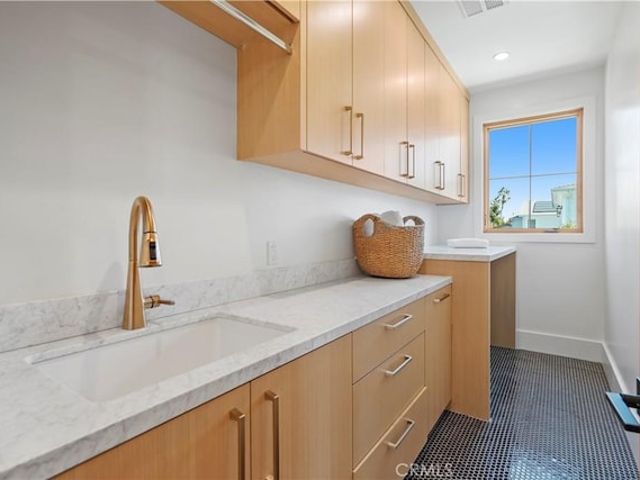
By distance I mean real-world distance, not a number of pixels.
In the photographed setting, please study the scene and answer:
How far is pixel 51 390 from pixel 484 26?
276cm

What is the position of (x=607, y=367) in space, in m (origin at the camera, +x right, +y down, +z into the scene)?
(2.12, 0.94, 2.50)

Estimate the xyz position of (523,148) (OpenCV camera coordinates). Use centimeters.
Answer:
(192, -86, 324)

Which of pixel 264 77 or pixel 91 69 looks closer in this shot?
pixel 91 69

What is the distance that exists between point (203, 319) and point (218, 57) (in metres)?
0.99

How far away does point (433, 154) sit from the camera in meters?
2.46

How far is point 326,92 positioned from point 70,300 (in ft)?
3.55

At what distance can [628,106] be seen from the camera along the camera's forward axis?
1894 mm

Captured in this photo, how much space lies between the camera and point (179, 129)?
1235mm

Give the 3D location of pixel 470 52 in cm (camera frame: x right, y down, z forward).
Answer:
(112, -139, 255)

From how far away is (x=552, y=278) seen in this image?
303 centimetres

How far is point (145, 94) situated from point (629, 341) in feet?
8.40

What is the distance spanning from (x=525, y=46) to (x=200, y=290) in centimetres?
276

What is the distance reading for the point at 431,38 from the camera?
7.54 ft

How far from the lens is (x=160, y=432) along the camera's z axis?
585 millimetres

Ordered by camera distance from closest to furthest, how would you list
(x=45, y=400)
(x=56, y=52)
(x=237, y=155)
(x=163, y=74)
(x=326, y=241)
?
(x=45, y=400) < (x=56, y=52) < (x=163, y=74) < (x=237, y=155) < (x=326, y=241)

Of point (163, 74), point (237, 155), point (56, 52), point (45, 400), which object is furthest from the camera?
point (237, 155)

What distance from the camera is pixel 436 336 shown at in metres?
1.85

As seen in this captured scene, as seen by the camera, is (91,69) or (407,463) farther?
(407,463)

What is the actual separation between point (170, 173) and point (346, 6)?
1.01 meters

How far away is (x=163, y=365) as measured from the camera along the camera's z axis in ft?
3.50

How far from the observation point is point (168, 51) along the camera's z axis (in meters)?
1.21

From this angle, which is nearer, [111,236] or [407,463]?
[111,236]
